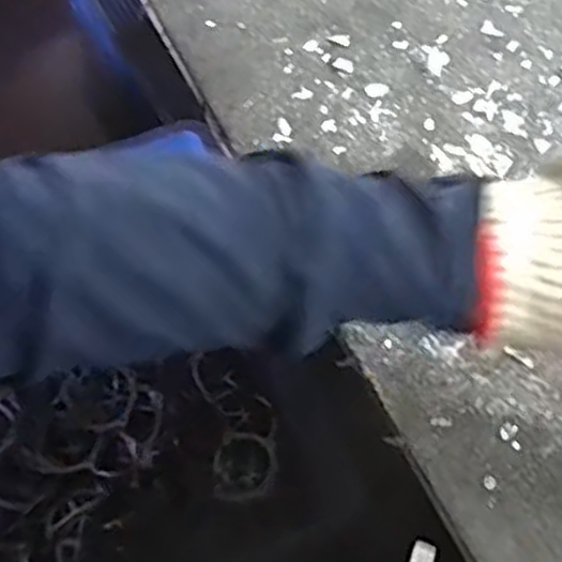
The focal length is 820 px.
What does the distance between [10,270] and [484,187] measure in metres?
0.192

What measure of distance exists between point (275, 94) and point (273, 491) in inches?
26.41

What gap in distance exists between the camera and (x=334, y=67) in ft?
1.739

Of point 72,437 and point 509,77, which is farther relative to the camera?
point 72,437

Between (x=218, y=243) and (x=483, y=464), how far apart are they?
0.614ft

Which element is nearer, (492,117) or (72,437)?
(492,117)

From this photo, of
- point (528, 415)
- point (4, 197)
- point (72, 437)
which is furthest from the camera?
point (72, 437)

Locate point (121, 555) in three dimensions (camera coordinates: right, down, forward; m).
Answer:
(-0.190, 0.327, 1.085)

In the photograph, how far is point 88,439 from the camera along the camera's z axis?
112.2 cm

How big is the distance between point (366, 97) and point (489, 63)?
0.296 feet

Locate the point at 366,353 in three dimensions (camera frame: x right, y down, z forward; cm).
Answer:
(4.7, 3.8, 44.7)

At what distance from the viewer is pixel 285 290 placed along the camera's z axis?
33.8cm

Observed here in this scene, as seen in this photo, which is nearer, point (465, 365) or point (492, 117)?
point (465, 365)

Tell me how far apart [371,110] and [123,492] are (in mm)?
741

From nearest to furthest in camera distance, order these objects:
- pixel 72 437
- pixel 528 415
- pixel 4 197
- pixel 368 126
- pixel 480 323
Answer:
pixel 4 197 → pixel 480 323 → pixel 528 415 → pixel 368 126 → pixel 72 437

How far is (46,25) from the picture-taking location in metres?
1.523

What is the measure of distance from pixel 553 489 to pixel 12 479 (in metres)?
0.843

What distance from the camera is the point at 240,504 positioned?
3.538ft

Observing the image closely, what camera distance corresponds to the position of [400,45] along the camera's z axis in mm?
539

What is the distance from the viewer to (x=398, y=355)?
1.461ft

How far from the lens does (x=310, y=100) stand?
1.710 ft

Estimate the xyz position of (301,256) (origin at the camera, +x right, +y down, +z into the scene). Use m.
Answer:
(0.009, -0.011, 0.332)

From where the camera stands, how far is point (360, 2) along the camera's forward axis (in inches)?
21.95
